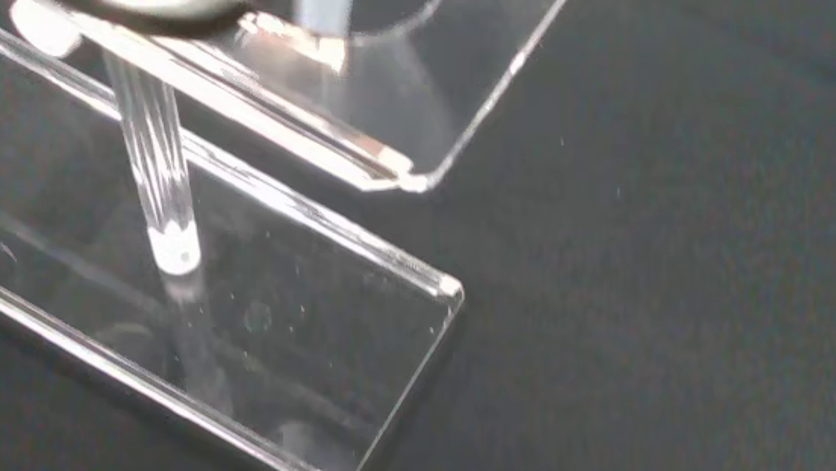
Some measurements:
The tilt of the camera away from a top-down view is 31 deg.
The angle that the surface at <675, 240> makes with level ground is 0 deg.
